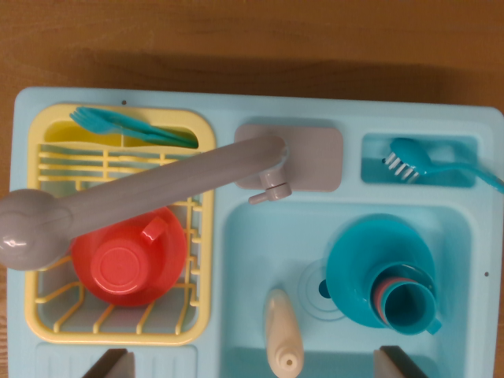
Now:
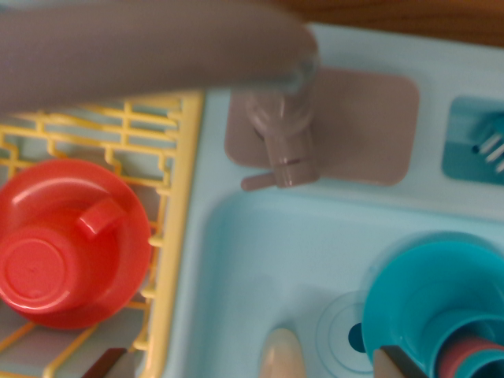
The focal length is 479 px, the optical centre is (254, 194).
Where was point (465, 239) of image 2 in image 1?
[385, 218]
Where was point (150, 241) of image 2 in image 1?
[193, 240]
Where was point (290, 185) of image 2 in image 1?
[277, 198]
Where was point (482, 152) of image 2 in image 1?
[386, 163]
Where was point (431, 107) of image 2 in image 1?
[351, 142]
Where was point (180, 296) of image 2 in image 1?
[215, 271]
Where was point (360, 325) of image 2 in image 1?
[325, 281]
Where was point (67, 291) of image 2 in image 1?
[142, 278]
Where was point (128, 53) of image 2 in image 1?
[230, 169]
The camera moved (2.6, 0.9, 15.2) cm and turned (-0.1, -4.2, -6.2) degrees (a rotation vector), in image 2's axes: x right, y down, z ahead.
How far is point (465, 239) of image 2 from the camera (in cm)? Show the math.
In image 1: (385, 218)
Lens distortion: small
Without the rotation = (385, 218) rotated by (0.1, 4.2, 6.2) degrees = (420, 234)
Shift in x = 420 - 465 = -45 px
Pixels from centre = 420 - 254 = 166 px
Depth = (focal length * move right - pixels from centre * move ahead) / shift = (479 * 2.6 - 166 * 15.2) / (-45) = (1245.4 - 2523.2) / (-45) = -1277.8 / (-45) = 28.4 cm
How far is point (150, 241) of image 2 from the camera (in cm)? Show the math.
In image 1: (193, 240)
Lens distortion: small
Without the rotation = (193, 240) rotated by (0.1, 4.2, 6.2) degrees = (224, 234)
Shift in x = 224 - 150 = 74 px
Pixels from centre = 224 - 254 = -30 px
Depth = (focal length * move right - pixels from centre * move ahead) / shift = (479 * 2.6 - (-30) * 15.2) / 74 = (1245.4 - (-456)) / 74 = 1701.4 / 74 = 23.0 cm
